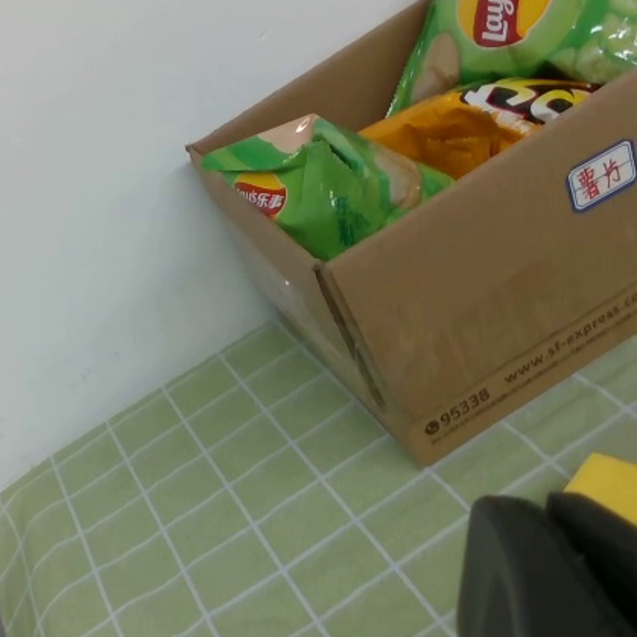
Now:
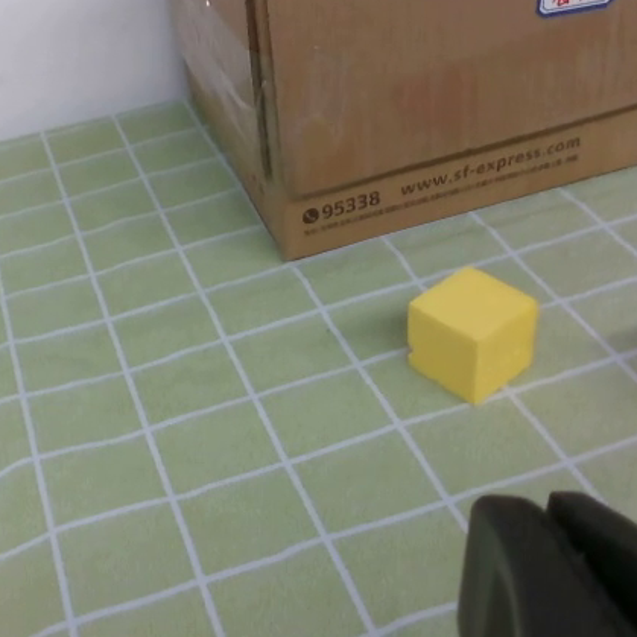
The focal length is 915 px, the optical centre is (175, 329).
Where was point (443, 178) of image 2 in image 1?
[539, 358]
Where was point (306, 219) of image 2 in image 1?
[429, 431]
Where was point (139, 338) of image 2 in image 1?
[316, 583]
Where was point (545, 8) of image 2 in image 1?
[579, 205]
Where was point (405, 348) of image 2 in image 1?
hidden
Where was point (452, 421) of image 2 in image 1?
hidden
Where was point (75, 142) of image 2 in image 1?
[194, 389]
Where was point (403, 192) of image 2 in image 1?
[508, 380]
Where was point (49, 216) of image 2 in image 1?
[196, 473]
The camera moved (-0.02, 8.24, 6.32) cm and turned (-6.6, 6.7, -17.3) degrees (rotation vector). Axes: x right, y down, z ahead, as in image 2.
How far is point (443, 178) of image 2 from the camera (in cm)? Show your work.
Match in image 1: (539, 358)
Lens distortion: small
With the camera's turn undone = (539, 358) rotated by (6.6, -6.7, 17.3) degrees = (412, 342)
Disparity in y = 342 - 178 = 164 px
Pixels from centre = 342 - 329 = 13 px
Depth = (focal length * move down - pixels from centre * move ahead) / disparity = (915 * 8.24 - 13 * 6.32) / 164 = (7539.6 - 82.16) / 164 = 7457.44 / 164 = 45.5 cm
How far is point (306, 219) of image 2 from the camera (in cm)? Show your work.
Match in image 1: (429, 431)
Lens distortion: small
With the camera's turn undone = (429, 431) rotated by (6.6, -6.7, 17.3) degrees = (292, 378)
Disparity in y = 378 - 219 = 159 px
Pixels from centre = 378 - 329 = 49 px
Depth = (focal length * move down - pixels from centre * move ahead) / disparity = (915 * 8.24 - 49 * 6.32) / 159 = (7539.6 - 309.68) / 159 = 7229.92 / 159 = 45.5 cm
